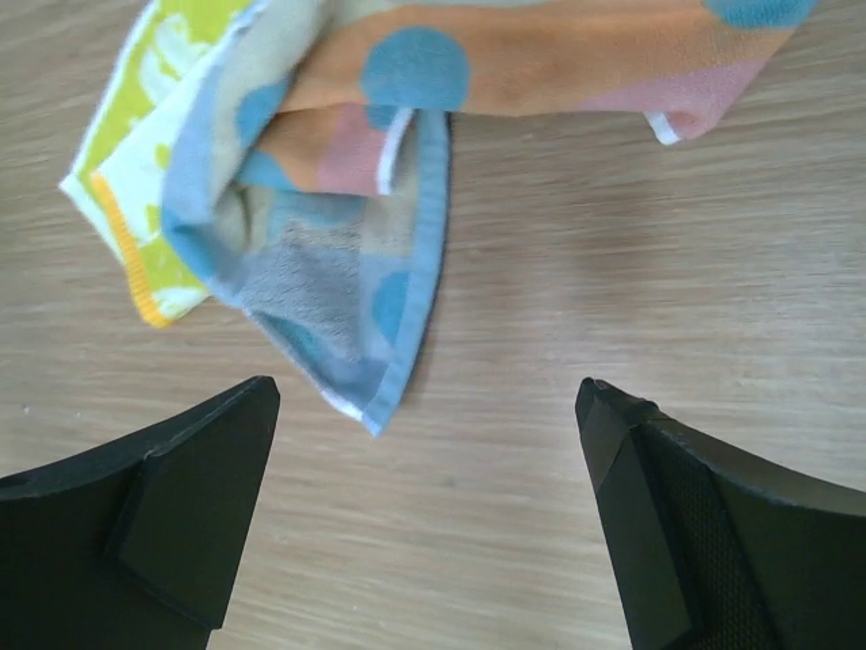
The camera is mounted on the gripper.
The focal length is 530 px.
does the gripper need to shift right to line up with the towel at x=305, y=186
no

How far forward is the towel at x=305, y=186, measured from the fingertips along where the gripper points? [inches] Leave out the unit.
5.8

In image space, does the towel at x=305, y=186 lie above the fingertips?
yes

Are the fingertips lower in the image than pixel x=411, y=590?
no

